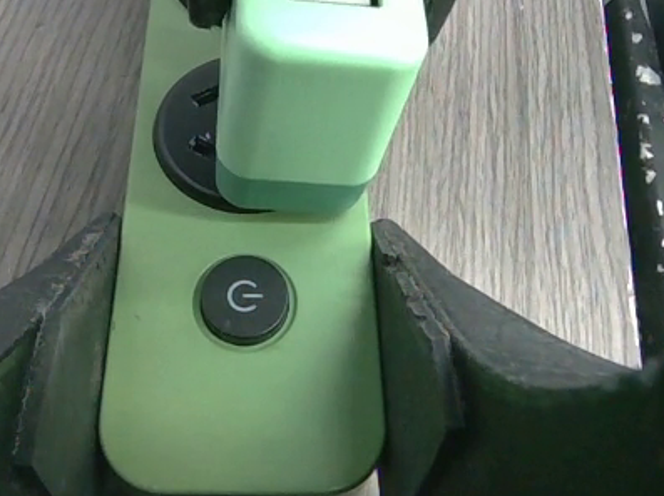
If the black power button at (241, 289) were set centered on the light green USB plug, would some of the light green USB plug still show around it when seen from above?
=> yes
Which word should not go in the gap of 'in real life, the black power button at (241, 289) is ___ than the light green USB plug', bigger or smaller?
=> bigger
